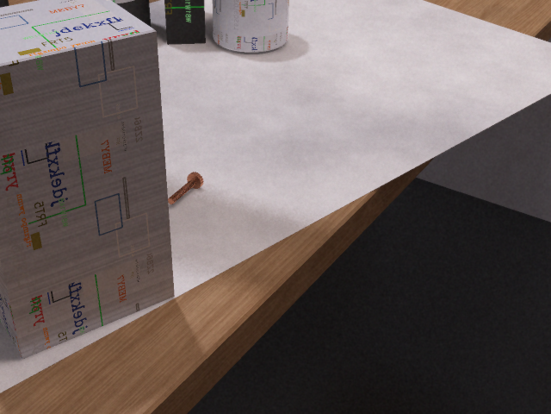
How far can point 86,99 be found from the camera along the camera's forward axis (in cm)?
36.1

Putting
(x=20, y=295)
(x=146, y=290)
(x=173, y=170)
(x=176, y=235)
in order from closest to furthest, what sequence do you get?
(x=20, y=295) < (x=146, y=290) < (x=176, y=235) < (x=173, y=170)

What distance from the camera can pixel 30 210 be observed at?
371mm

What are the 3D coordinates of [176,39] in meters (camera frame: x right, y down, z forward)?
(-0.097, -0.164, 0.764)

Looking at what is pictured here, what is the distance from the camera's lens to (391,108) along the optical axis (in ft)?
2.18

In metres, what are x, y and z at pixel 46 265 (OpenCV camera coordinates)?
(-0.115, 0.029, 0.392)

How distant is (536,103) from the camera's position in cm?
193.3

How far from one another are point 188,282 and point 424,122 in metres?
0.27

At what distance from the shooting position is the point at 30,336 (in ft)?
1.34

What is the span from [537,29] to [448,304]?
3.451ft

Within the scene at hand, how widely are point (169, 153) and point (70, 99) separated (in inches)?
9.34

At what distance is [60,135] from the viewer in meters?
0.36

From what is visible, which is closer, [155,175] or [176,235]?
[155,175]

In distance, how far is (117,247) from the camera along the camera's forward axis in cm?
41.3

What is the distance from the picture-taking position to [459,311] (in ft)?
5.78

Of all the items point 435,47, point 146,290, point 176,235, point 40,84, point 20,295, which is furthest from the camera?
point 435,47

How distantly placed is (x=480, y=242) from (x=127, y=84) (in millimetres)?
1722

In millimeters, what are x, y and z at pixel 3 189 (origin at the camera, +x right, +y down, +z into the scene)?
(-124, -8, 358)

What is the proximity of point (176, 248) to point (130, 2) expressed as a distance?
1.142ft

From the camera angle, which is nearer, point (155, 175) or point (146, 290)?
point (155, 175)

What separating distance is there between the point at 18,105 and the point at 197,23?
0.44 meters

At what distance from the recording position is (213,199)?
21.34 inches

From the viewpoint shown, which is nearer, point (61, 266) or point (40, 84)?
point (40, 84)
